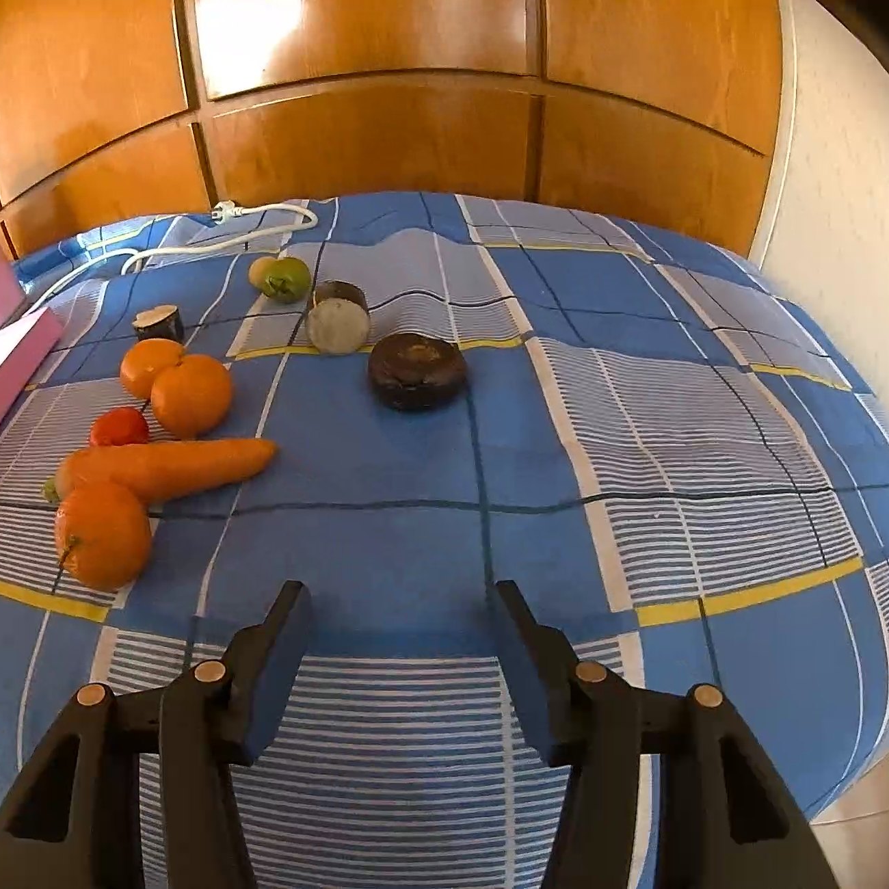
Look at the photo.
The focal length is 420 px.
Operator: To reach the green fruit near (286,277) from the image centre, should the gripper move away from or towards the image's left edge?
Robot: towards
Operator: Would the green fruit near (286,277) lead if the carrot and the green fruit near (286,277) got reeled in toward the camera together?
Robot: no
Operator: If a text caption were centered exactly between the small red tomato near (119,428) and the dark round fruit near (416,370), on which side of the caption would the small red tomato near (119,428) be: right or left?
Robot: left
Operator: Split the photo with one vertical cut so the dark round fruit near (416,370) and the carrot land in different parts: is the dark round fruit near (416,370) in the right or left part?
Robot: right
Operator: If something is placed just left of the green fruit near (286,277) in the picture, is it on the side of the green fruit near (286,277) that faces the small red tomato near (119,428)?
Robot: yes
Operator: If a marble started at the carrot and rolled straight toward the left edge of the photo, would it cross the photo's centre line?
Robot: no
